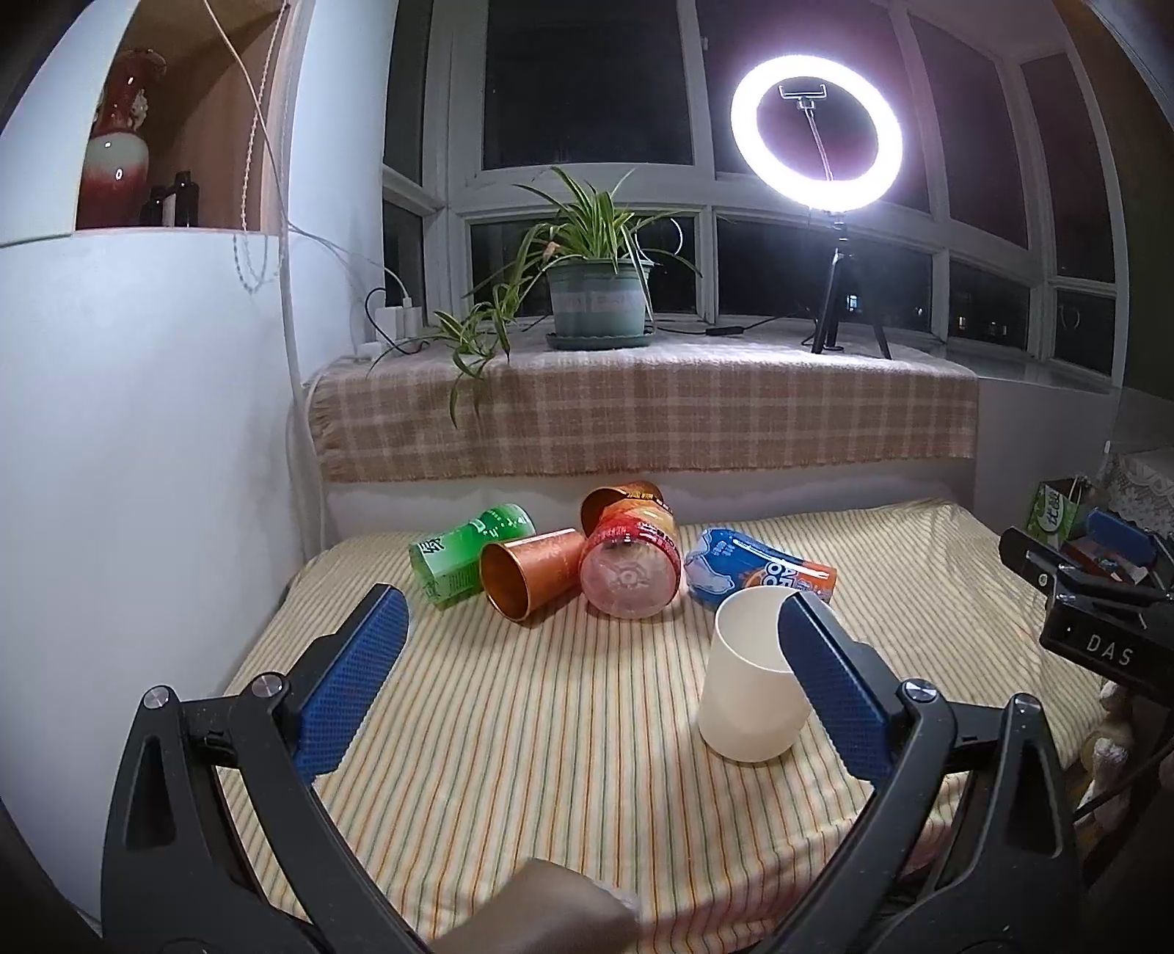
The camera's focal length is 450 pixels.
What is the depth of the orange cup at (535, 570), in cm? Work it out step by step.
True span: about 6.3 cm
Edge pixels: (529, 537), (542, 609)
Span in the image = sqrt((542 - 529)^2 + (609 - 537)^2) = 73 px
Depth = focal length * true span / span in the image = 450 * 6.3 / 73 = 38.8 cm
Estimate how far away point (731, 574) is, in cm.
34.8
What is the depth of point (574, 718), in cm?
27.4
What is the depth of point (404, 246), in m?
0.964
